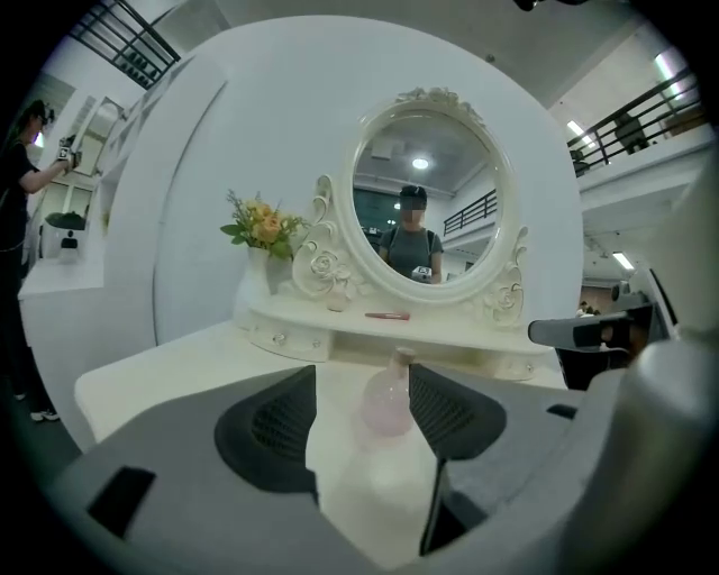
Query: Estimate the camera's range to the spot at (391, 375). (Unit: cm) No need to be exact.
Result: 19cm.
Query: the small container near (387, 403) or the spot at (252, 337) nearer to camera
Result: The small container near (387, 403).
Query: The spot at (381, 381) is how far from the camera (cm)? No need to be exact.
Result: 19cm.
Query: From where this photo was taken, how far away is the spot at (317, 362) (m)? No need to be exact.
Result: 0.31m.
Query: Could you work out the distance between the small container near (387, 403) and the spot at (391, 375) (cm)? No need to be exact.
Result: 3cm.
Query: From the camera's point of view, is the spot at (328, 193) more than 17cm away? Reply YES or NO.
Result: YES.
